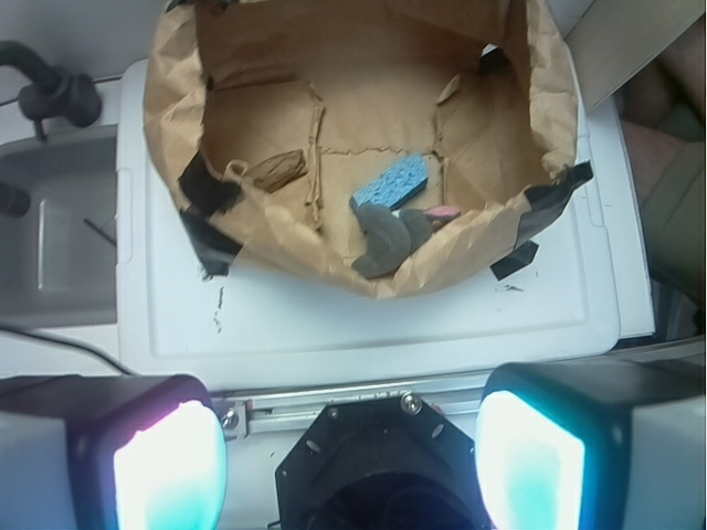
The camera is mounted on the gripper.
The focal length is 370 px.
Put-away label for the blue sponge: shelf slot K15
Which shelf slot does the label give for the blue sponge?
Slot K15

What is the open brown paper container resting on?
A white plastic surface

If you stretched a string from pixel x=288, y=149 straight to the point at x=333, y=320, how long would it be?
5.6 in

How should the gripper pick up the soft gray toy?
Gently, around its body

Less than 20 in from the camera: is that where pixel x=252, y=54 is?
yes

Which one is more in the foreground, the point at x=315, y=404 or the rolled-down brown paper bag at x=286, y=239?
the rolled-down brown paper bag

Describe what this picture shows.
A gripper camera looks down at an open brown paper container on a white surface, holding a blue sponge, a gray soft toy and a crumpled brown item, with a sink at the left.

